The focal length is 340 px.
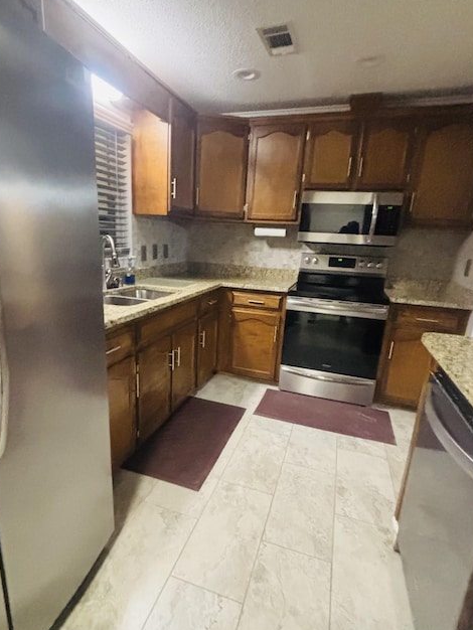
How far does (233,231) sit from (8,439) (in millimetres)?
3023

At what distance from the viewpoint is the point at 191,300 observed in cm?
248

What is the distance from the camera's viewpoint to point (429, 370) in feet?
4.72

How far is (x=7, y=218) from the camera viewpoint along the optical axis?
77 centimetres

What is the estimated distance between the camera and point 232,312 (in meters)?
3.09

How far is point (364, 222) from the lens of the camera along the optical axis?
9.29ft

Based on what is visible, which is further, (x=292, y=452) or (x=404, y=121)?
(x=404, y=121)

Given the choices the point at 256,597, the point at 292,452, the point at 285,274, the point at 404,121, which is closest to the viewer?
the point at 256,597

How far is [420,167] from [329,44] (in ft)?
3.95

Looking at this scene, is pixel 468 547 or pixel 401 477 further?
pixel 401 477

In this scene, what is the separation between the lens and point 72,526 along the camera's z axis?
1.10 m

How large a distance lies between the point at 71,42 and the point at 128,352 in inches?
60.6

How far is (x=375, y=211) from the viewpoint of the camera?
276 centimetres

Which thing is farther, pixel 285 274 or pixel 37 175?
pixel 285 274

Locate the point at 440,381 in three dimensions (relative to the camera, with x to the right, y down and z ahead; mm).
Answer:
(697, 237, 1220)

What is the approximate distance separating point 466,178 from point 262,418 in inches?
92.0

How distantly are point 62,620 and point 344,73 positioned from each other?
10.7 feet

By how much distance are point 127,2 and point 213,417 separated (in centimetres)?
245

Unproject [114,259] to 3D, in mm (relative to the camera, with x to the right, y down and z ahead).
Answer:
(-862, -382, 2307)

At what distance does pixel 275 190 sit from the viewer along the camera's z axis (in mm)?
3047

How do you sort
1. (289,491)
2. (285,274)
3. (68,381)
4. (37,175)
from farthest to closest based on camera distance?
(285,274) → (289,491) → (68,381) → (37,175)

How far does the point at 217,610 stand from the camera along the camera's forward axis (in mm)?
1195

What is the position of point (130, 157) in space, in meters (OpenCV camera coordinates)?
(-0.85, -1.23, 2.66)
